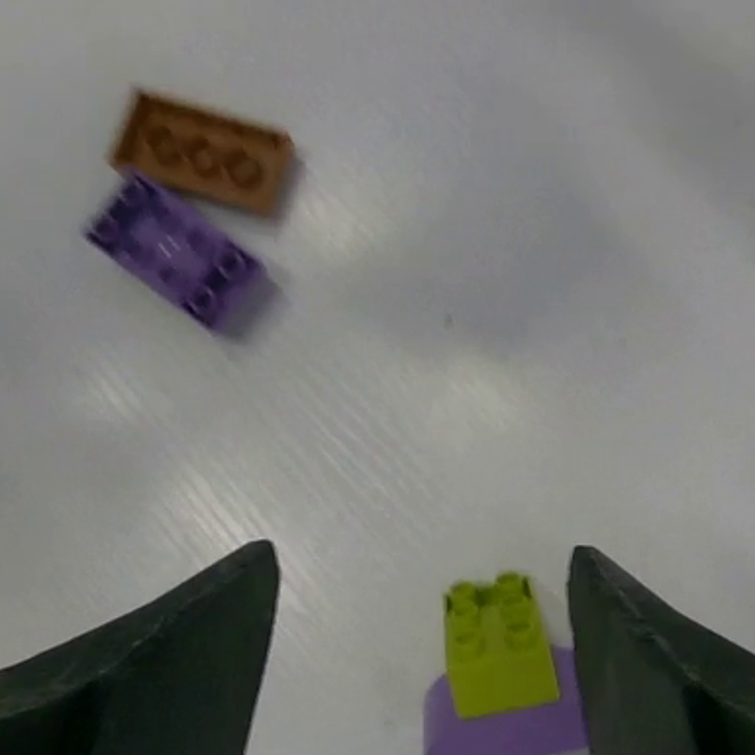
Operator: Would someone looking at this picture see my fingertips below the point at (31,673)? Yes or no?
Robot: no
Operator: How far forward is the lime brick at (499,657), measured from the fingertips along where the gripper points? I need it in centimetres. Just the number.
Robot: 1.9
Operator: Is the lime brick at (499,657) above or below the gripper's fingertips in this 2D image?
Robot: below
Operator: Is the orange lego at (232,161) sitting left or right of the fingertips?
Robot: left
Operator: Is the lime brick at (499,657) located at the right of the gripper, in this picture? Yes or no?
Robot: yes
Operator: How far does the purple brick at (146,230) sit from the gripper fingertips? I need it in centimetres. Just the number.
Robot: 18.7
